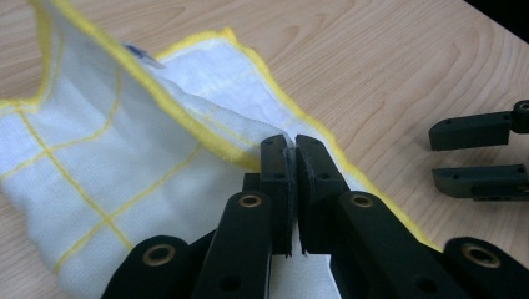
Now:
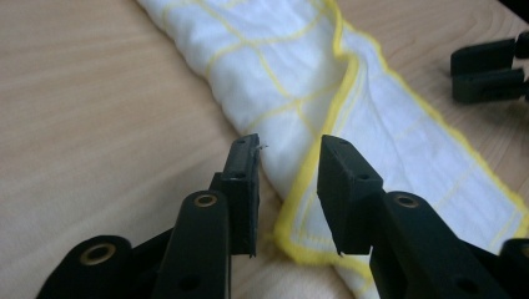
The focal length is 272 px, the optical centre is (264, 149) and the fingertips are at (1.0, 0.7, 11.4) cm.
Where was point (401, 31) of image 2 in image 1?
[366, 92]
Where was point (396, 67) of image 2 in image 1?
[358, 157]
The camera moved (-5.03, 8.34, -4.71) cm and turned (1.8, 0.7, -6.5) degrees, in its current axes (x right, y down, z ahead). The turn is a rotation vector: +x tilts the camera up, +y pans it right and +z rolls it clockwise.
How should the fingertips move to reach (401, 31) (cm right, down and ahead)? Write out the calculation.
In image 1: (366, 92)
Lens distortion: small
With the camera's turn undone = (366, 92) rotated by (-1.8, -0.7, 6.5) degrees = (367, 113)
Disparity in y = 113 - 31 = 82 px
Pixels from centre = 113 - 149 = -36 px
Depth = (focal length * move down - pixels from centre * move ahead) / disparity = (272 * 8.34 - (-36) * (-4.71)) / 82 = (2268.48 - 169.56) / 82 = 2098.92 / 82 = 25.6 cm
Right of the camera ≈ 13.0 cm
Down from the camera ≈ -11.3 cm
Offset = (right, down, depth) - fingertips = (13.0, -11.3, 25.6) - (1.0, 0.7, 11.4) = (12.0, -12.0, 14.2) cm
Would the fingertips close on that exact spot? no
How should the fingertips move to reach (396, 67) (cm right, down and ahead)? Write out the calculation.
In image 1: (358, 157)
Lens distortion: small
With the camera's turn undone = (358, 157) rotated by (-1.8, -0.7, 6.5) degrees = (353, 176)
Disparity in y = 176 - 67 = 109 px
Pixels from centre = 176 - 149 = 27 px
Depth = (focal length * move down - pixels from centre * move ahead) / disparity = (272 * 8.34 - 27 * (-4.71)) / 109 = (2268.48 - (-127.17)) / 109 = 2395.65 / 109 = 22.0 cm
Right of the camera = (x - centre x) * depth / focal length = (396 - 264) * 22.0 / 272 = 10.7 cm
Down from the camera = (y - centre y) * depth / focal length = (67 - 149) * 22.0 / 272 = -6.6 cm
Offset = (right, down, depth) - fingertips = (10.7, -6.6, 22.0) - (1.0, 0.7, 11.4) = (9.7, -7.3, 10.6) cm
Would the fingertips close on that exact spot? no
